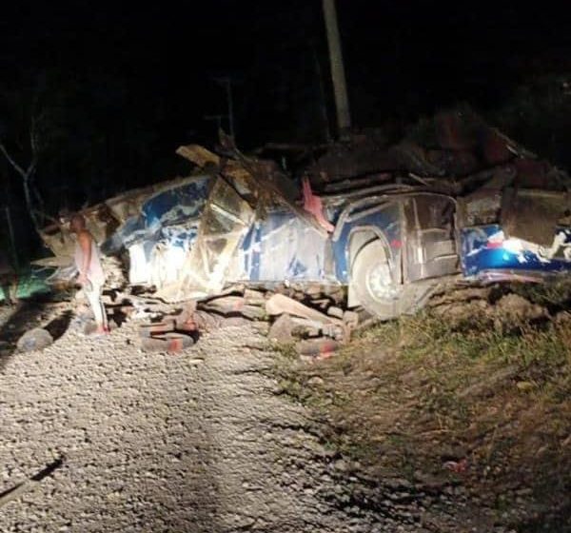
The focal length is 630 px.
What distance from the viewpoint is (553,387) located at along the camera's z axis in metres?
5.00

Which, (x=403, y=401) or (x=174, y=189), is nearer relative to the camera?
(x=403, y=401)

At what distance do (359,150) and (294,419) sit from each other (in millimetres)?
5060

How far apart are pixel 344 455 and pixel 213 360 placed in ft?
8.47

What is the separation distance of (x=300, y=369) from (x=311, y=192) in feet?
7.24

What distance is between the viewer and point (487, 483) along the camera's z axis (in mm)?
4203

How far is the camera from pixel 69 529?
4.14m

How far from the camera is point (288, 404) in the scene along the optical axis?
5.65 meters

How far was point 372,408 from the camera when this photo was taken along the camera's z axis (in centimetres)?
543

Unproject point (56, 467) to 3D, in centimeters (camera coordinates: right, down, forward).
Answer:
(-181, 159, 498)

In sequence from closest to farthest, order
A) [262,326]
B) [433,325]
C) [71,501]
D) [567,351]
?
[71,501]
[567,351]
[433,325]
[262,326]

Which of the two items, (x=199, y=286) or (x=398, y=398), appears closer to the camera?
(x=398, y=398)

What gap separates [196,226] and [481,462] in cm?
512

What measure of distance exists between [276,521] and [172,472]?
1062mm

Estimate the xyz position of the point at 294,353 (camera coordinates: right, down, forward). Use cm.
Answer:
(10, 95, 688)

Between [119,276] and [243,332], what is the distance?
4114 millimetres

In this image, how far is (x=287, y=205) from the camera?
25.0ft

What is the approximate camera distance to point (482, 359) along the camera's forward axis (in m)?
5.73

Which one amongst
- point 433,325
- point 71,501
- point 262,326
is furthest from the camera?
point 262,326

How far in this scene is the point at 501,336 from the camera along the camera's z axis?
5.93 m

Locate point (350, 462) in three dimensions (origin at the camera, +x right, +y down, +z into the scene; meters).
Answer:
(0.48, 1.44, 4.63)

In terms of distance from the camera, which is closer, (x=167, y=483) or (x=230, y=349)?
(x=167, y=483)

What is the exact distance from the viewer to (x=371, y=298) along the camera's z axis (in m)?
7.30
